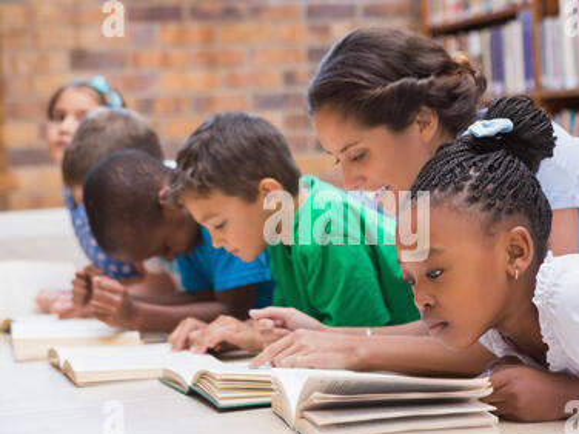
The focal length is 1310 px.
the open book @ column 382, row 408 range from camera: 1.3 m
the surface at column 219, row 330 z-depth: 1.8 m
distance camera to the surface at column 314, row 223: 1.8 m
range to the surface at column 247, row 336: 1.8 m
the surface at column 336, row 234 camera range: 1.8 m
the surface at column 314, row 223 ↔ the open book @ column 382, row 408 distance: 0.6 m
